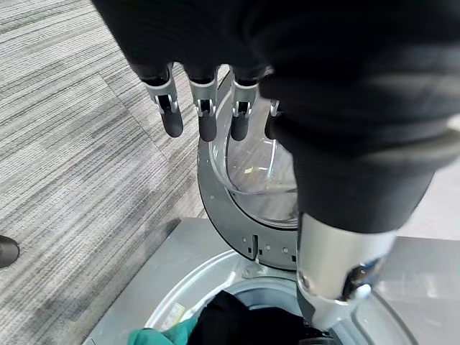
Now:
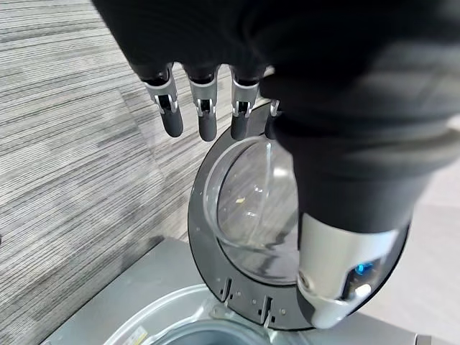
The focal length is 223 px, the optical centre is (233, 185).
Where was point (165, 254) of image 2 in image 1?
[186, 234]
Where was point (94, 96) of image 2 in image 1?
[76, 85]
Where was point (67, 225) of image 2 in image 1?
[82, 222]
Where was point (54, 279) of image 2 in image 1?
[82, 277]
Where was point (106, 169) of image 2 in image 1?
[107, 159]
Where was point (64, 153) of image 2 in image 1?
[60, 149]
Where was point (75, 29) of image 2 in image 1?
[40, 18]
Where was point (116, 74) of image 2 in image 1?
[93, 57]
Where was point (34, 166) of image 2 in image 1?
[34, 167]
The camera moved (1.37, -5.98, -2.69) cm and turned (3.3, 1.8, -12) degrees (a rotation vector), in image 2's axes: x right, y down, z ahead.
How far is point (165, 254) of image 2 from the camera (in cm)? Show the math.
Match in image 1: (186, 234)
Lens distortion: small
Without the rotation = (186, 234) rotated by (-3.3, -1.8, 12) degrees = (167, 236)
Disparity in y = 236 - 254 = -18 px
Pixels from centre = 236 - 185 = 51 px
Depth = (focal length · move down - pixels from centre · move ahead) / disparity = (223 · (-5.98) - 51 · (-2.69)) / (-18) = (-1333.54 - (-137.19)) / (-18) = -1196.35 / (-18) = 66.5 cm
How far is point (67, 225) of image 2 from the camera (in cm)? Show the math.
Match in image 1: (82, 222)
Lens distortion: small
Without the rotation = (82, 222) rotated by (-3.3, -1.8, 12) degrees = (65, 202)
Disparity in y = 202 - 225 = -23 px
Pixels from centre = 202 - 185 = 17 px
Depth = (focal length · move down - pixels from centre · move ahead) / disparity = (223 · (-5.98) - 17 · (-2.69)) / (-23) = (-1333.54 - (-45.73)) / (-23) = -1287.81 / (-23) = 56.0 cm
